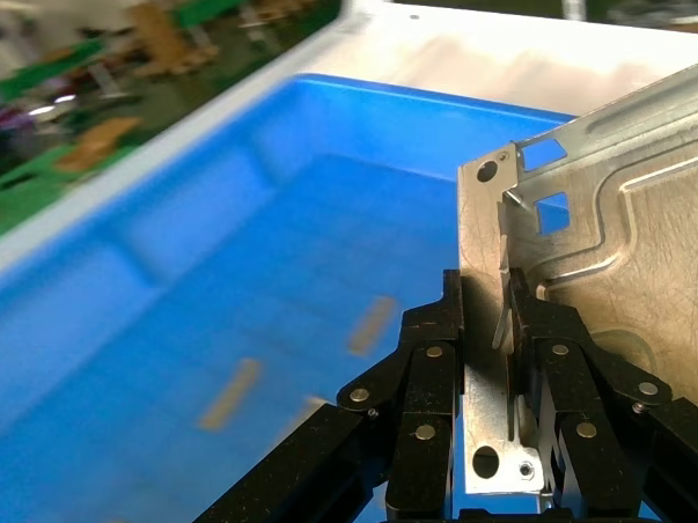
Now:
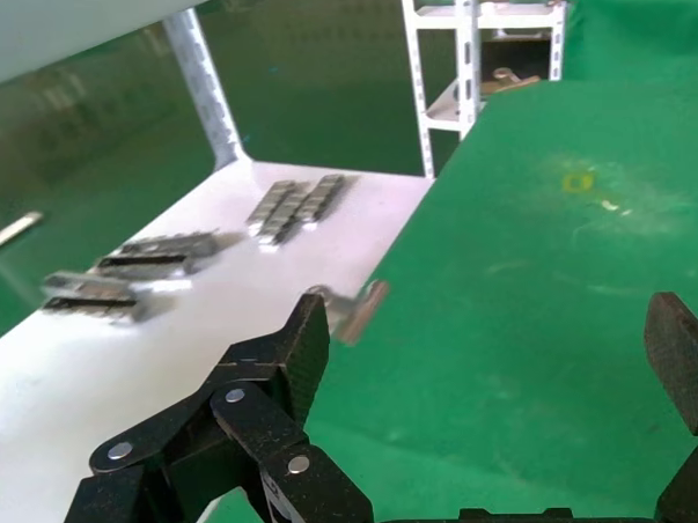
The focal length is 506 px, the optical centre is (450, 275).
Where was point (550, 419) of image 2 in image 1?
out of view
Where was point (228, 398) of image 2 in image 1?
on the gripper
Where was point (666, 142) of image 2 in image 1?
out of view
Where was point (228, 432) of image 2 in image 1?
on the gripper
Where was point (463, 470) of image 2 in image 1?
out of view
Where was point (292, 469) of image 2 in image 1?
on the gripper
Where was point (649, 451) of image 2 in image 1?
out of view
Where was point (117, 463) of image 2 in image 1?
on the gripper
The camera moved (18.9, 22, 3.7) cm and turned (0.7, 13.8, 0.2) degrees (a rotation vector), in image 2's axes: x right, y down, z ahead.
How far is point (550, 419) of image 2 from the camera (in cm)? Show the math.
Same point in image 1: out of view, so can't triangulate
Depth: about 34.2 cm
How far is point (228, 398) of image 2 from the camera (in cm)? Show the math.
Same point in image 1: it moves with the camera, so can't triangulate
Depth: about 10.6 cm
